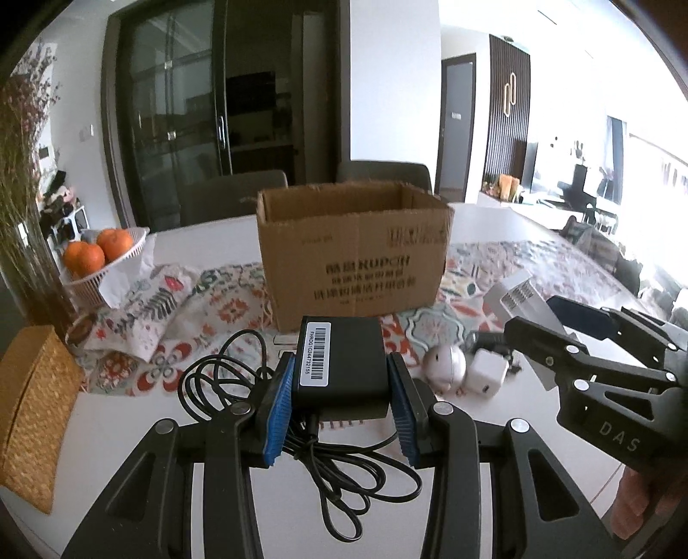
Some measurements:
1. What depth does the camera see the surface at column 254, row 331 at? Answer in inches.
It's roughly 13.2 in from the lens.
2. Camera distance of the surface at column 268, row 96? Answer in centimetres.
Estimated at 214.7 cm.
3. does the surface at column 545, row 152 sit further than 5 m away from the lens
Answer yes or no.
No
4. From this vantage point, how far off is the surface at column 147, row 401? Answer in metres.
The camera is 0.236 m from the surface at column 147, row 401.
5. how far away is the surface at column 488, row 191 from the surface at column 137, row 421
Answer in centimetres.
Somewhere around 308.4 cm.
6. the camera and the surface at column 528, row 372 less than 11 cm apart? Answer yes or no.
No
